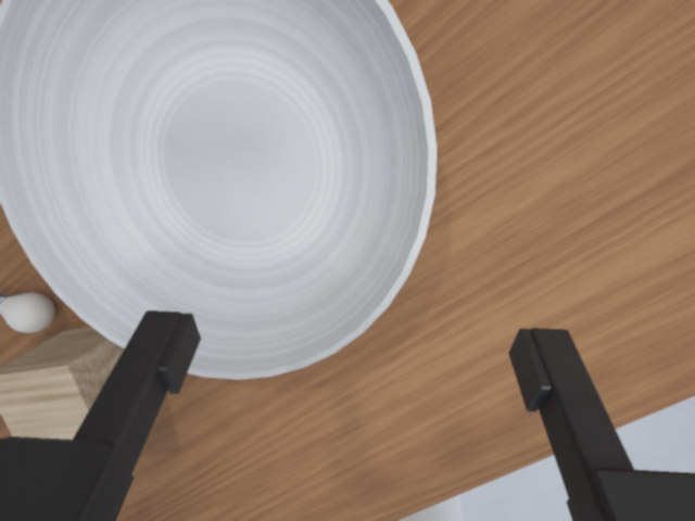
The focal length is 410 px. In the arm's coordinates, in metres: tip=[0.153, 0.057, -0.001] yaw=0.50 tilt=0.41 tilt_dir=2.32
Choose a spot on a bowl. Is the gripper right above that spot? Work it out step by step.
Bowl: pixel (217, 167)
Spot straight below the gripper: (378, 245)
Error right in the image ~ -0.088 m
Error up in the image ~ 0.030 m
Image right, in the arm's axes = (cos(yaw), sin(yaw)) = (cos(0.50), sin(0.50)) = (0.878, 0.479)
Image up, in the arm's axes = (-sin(yaw), cos(yaw)) = (-0.479, 0.878)
Move = error right * image right + error up * image up = -0.088 * (0.878, 0.479) + 0.030 * (-0.479, 0.878) = (-0.092, -0.016) m
New position = tip + move = (0.153, 0.057) + (-0.092, -0.016) = (0.061, 0.041) m
Length of the move = sqrt((-0.092)**2 + (-0.016)**2) = 0.093 m
Lined up (within 0.02 m)? 0.093 >= 0.02, so no
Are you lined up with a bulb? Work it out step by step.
Bulb: pixel (27, 312)
Spot straight below the gripper: (378, 245)
Error right in the image ~ -0.202 m
Error up in the image ~ -0.056 m
Image right, in the arm's axes = (cos(yaw), sin(yaw)) = (cos(0.50), sin(0.50)) = (0.878, 0.479)
Image up, in the arm's axes = (-sin(yaw), cos(yaw)) = (-0.479, 0.878)
Move = error right * image right + error up * image up = -0.202 * (0.878, 0.479) + (-0.056) * (-0.479, 0.878) = (-0.151, -0.146) m
New position = tip + move = (0.153, 0.057) + (-0.151, -0.146) = (0.002, -0.089) m
Length of the move = sqrt((-0.151)**2 + (-0.146)**2) = 0.210 m
Lined up (within 0.02 m)? 0.210 >= 0.02, so no
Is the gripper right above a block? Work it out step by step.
Block: pixel (55, 383)
Spot straight below the gripper: (378, 245)
Error right in the image ~ -0.157 m
Error up in the image ~ -0.076 m
Image right, in the arm's axes = (cos(yaw), sin(yaw)) = (cos(0.50), sin(0.50)) = (0.878, 0.479)
Image up, in the arm's axes = (-sin(yaw), cos(yaw)) = (-0.479, 0.878)
Move = error right * image right + error up * image up = -0.157 * (0.878, 0.479) + (-0.076) * (-0.479, 0.878) = (-0.101, -0.142) m
New position = tip + move = (0.153, 0.057) + (-0.101, -0.142) = (0.052, -0.085) m
Length of the move = sqrt((-0.101)**2 + (-0.142)**2) = 0.174 m
Lined up (within 0.02 m)? 0.174 >= 0.02, so no
